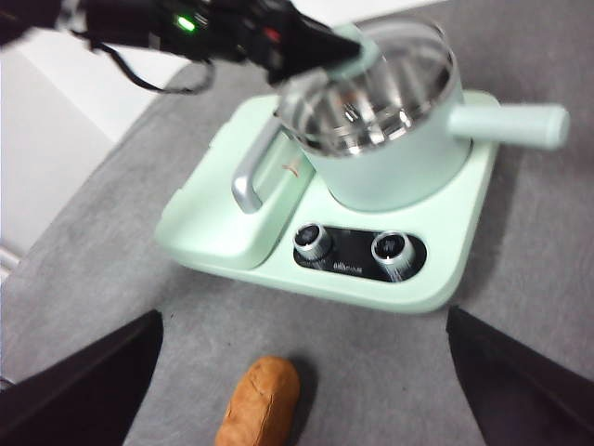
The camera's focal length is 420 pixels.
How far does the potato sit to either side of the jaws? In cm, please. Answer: left: 3.8 centimeters
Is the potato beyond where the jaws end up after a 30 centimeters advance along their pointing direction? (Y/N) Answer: N
